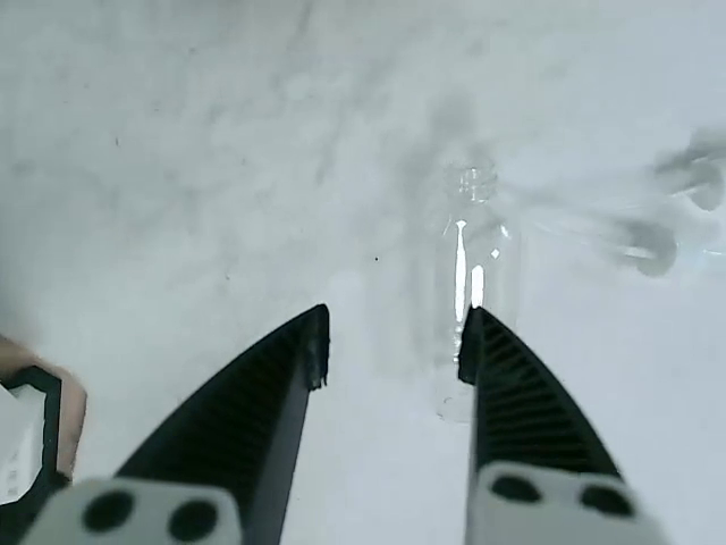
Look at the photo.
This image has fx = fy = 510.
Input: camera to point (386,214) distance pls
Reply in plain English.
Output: Somewhere near 23.4 centimeters.
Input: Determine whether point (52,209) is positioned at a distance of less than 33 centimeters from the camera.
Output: yep
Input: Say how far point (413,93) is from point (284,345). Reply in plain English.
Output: About 13.9 centimeters, straight-line.
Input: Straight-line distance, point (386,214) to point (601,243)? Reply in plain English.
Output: Close to 11.1 centimeters.
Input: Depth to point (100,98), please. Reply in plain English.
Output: Close to 20.0 centimeters.
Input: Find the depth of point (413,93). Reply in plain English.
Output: Approximately 21.8 centimeters.
